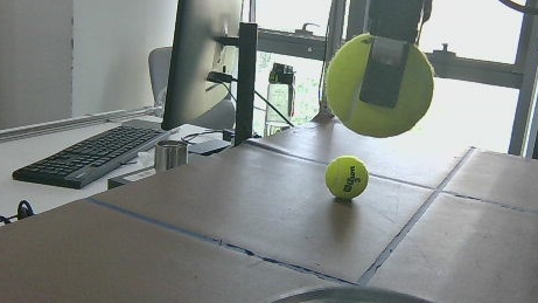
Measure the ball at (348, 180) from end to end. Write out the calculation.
Real size ≈ 6.6 cm
Opposite edges: (335, 159), (358, 195)
Size in pixels = √((358 − 335)² + (195 − 159)²) = 43 px
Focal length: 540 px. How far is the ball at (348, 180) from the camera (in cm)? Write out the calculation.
Distance from the camera = focal length × real size / size in pixels = 540 × 6.6 / 43 = 82.9 cm
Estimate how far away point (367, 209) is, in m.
0.815
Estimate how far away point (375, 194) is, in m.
0.891
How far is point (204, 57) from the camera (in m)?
1.139
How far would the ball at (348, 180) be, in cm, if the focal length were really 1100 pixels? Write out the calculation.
Distance from the camera = focal length × real size / size in pixels = 1100 × 6.6 / 43 = 168.8 cm
